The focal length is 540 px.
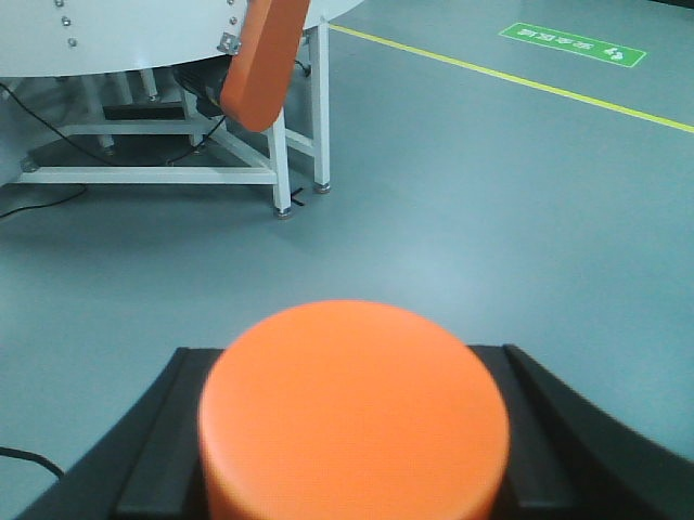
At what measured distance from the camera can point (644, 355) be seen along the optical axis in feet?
4.551

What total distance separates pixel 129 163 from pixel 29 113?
373 mm

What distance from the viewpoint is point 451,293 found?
5.105ft

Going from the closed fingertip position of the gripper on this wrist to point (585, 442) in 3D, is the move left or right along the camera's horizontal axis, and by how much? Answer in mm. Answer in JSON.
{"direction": "right", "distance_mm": 39}

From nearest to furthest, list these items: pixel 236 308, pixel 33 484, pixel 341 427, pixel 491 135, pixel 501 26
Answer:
1. pixel 341 427
2. pixel 33 484
3. pixel 236 308
4. pixel 491 135
5. pixel 501 26

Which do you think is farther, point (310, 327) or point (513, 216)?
point (513, 216)

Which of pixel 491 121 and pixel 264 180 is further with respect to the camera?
pixel 491 121

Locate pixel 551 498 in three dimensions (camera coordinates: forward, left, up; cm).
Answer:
(10.1, -3.8, -4.8)

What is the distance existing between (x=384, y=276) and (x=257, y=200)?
1.916ft

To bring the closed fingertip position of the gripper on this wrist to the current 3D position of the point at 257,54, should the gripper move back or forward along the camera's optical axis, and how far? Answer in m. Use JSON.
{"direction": "forward", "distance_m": 1.227}

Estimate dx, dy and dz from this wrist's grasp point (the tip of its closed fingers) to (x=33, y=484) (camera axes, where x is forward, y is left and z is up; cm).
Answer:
(102.0, 67.3, -48.5)

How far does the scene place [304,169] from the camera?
2.064 meters

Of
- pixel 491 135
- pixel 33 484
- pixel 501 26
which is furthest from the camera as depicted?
pixel 501 26

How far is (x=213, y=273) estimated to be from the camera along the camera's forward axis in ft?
5.321

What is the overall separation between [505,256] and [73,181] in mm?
1416

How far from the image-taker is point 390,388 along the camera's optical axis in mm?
81

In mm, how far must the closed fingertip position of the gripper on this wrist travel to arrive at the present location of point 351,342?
36

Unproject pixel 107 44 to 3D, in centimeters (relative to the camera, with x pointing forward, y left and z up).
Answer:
(124.6, 55.9, 45.6)

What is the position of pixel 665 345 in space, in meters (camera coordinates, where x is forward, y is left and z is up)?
(1.413, -0.818, -0.268)

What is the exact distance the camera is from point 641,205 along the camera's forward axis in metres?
1.866

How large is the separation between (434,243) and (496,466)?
1.661 m

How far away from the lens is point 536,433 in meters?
0.108

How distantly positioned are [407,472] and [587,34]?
3.545 meters

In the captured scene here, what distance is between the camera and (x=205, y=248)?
1.710 meters

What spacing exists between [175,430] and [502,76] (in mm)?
2838

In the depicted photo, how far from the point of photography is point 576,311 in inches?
59.16

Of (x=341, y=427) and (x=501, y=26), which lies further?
(x=501, y=26)
